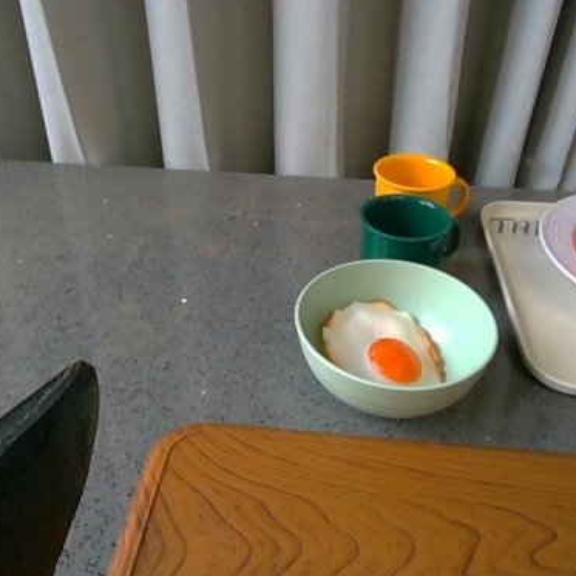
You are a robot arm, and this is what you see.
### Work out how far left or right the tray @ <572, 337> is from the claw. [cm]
Around 21.2 centimeters to the right.

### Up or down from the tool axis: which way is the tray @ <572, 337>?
You'd move down.

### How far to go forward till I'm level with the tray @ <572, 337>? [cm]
29.9 centimeters from the fingertips.

